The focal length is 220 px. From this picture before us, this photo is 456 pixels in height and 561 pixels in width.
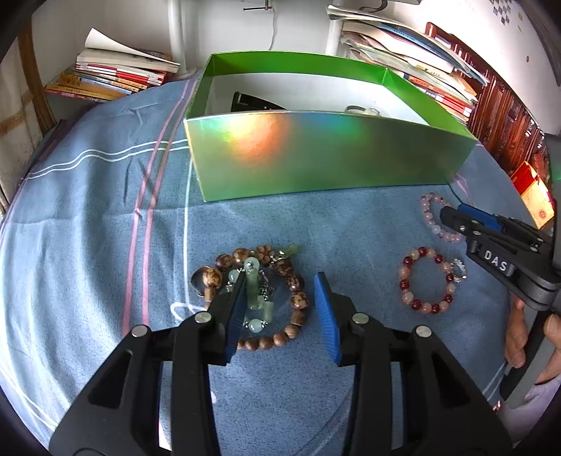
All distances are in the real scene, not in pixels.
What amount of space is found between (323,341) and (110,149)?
0.302 m

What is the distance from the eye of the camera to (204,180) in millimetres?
140

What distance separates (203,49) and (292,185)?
480 millimetres

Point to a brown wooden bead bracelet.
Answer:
(295, 302)

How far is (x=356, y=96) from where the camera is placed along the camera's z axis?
0.957 feet

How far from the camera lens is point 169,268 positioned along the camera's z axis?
5.06 inches

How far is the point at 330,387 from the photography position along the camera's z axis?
0.094 meters

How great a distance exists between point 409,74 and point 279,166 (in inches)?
13.42

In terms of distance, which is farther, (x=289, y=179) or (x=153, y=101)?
(x=153, y=101)

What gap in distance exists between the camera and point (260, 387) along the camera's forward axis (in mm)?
93

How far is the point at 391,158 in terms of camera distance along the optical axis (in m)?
0.153

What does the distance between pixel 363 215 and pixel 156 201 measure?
0.171 metres

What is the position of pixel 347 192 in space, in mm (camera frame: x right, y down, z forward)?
(58, -26, 178)

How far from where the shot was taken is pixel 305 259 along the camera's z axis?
14.1 cm

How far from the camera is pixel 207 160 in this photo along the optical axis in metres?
0.127

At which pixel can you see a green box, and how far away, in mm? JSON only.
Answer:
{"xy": [316, 165], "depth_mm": 148}

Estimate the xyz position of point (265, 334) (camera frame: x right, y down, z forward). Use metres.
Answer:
(-0.008, 0.064, 0.111)

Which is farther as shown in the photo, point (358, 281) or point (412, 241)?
point (412, 241)

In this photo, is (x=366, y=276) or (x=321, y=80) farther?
(x=321, y=80)
